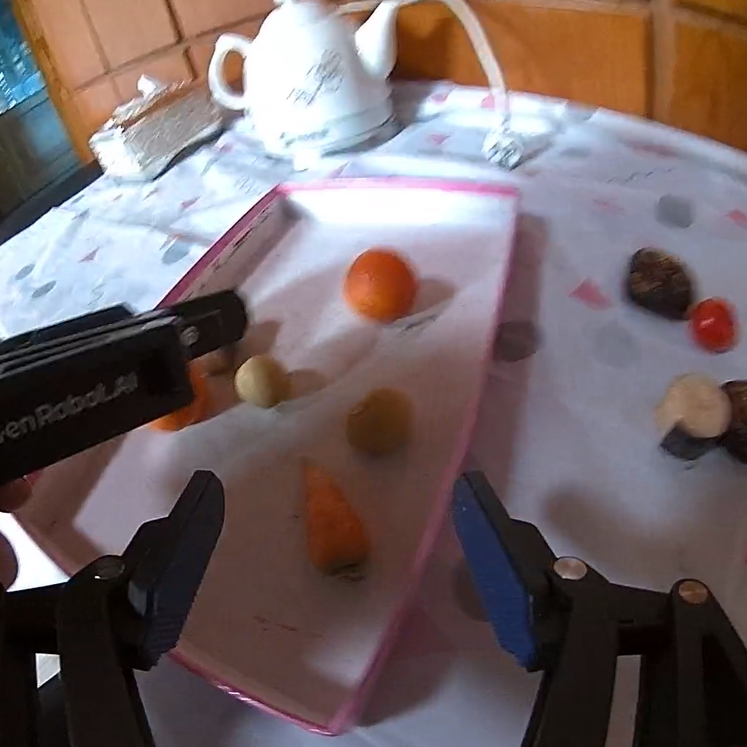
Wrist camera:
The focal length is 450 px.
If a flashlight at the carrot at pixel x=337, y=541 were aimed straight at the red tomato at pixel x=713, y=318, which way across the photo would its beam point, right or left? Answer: right
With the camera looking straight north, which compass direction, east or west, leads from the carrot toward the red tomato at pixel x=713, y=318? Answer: east
